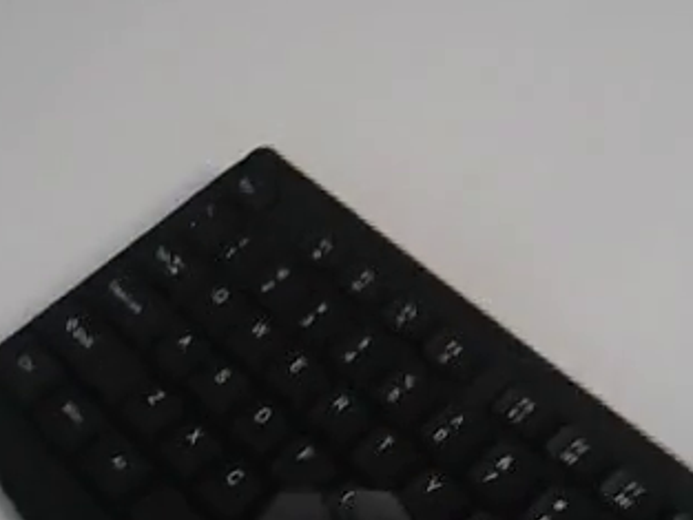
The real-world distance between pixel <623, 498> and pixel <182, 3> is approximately 0.284 m.
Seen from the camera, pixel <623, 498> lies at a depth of 0.297 m.
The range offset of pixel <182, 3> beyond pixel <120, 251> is 0.097 m.
